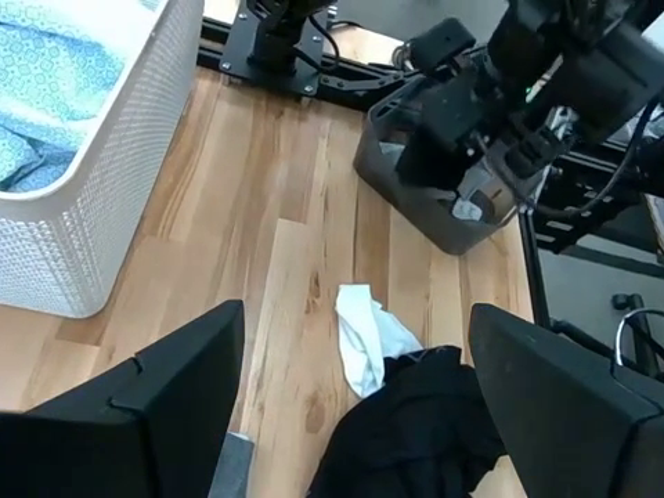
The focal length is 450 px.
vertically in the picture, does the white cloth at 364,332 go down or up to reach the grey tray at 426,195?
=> Up
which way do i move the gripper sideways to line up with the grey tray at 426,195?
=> Right
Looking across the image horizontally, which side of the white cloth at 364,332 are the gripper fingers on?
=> Left
